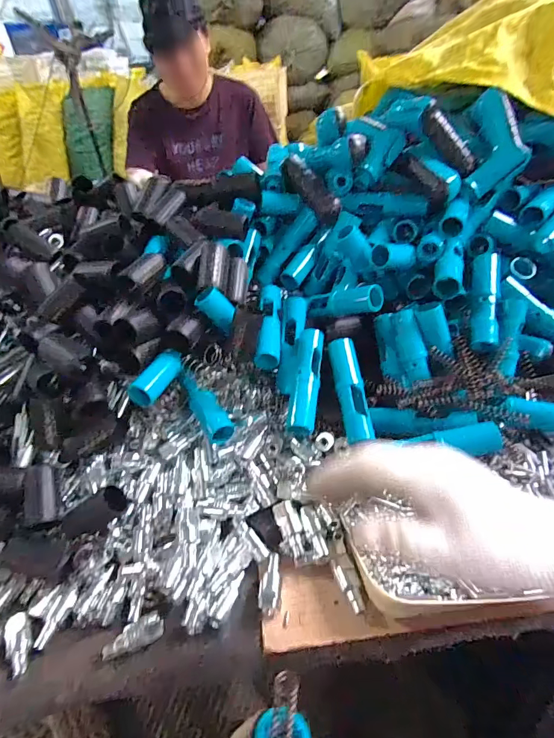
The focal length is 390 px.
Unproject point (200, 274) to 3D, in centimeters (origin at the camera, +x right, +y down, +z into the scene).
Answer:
(-9.1, -11.3, 47.2)

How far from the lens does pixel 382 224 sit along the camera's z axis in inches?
22.36

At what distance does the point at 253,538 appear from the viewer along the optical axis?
41.2 cm

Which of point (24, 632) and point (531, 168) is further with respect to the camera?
point (531, 168)

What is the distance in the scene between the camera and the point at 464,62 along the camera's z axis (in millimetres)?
580

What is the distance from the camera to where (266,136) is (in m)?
1.519

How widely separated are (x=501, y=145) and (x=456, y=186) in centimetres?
8.4

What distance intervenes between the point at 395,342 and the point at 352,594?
0.918ft

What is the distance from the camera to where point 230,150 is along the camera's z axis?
1459 mm

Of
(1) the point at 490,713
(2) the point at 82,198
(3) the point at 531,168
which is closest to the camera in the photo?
(1) the point at 490,713

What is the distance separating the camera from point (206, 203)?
0.575 m

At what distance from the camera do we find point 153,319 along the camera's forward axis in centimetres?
46.4

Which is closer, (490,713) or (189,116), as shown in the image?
(490,713)

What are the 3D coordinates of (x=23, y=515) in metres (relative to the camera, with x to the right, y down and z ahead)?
(-0.256, 0.149, 0.399)

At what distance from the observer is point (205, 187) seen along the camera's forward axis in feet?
1.904

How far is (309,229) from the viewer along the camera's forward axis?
58.9 centimetres

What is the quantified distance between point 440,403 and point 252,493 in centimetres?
22.9

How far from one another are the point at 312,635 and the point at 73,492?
0.298 metres

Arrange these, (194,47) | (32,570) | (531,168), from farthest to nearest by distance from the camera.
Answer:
(194,47), (531,168), (32,570)

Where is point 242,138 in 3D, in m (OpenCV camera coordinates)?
(-0.128, -0.854, 1.461)

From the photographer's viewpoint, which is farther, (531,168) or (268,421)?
(531,168)

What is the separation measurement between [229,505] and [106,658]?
0.168 meters

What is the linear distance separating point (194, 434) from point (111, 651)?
0.215 meters
